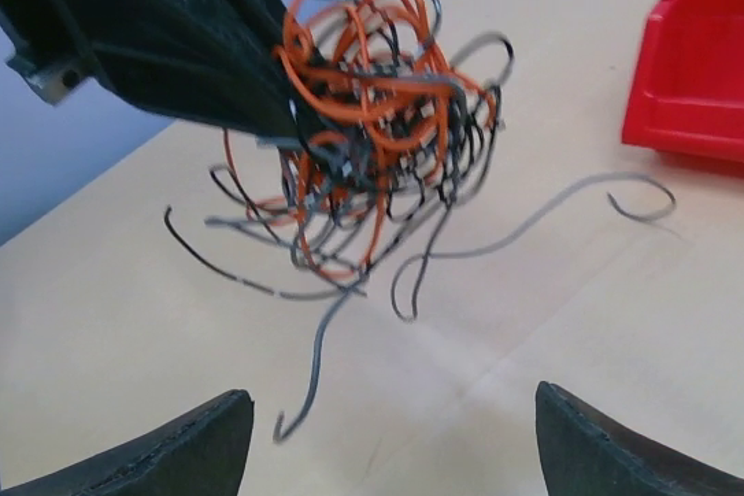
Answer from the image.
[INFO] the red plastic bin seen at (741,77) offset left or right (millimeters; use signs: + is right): 223
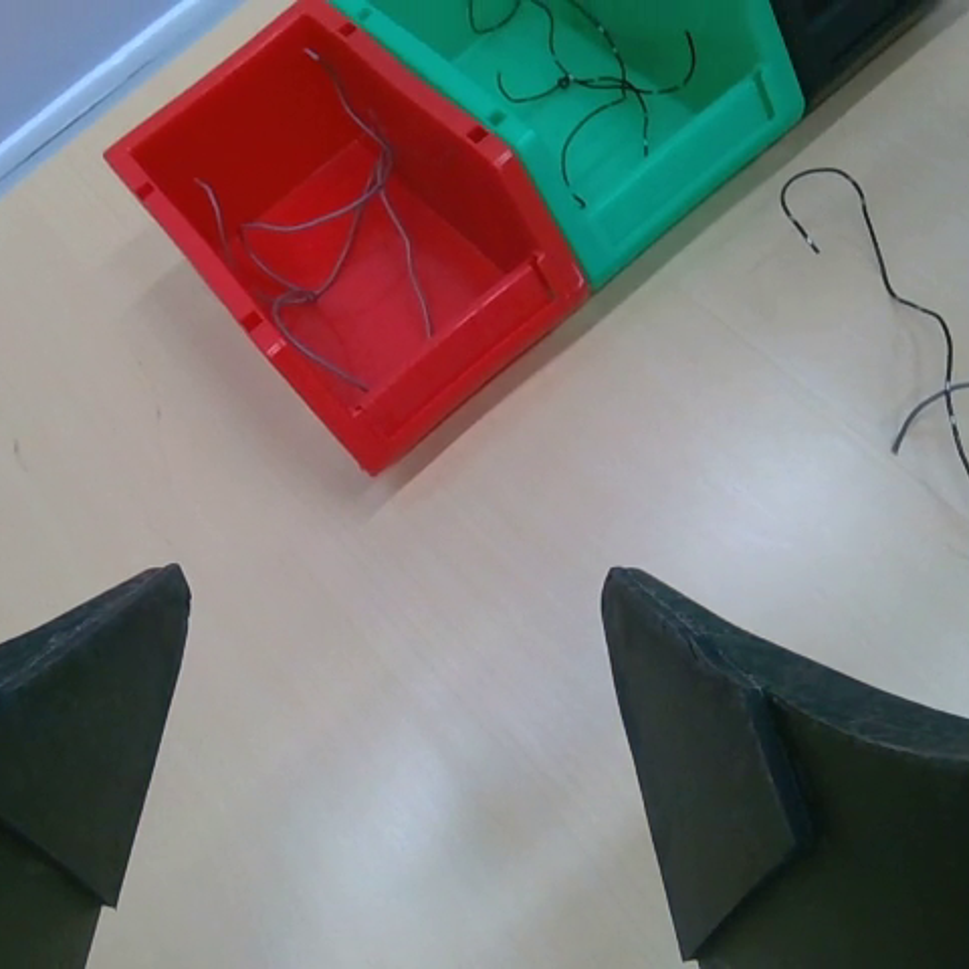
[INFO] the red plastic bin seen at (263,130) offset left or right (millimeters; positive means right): -69
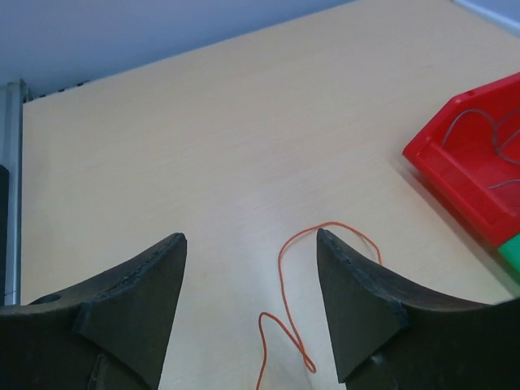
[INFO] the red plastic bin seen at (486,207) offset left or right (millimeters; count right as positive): 192
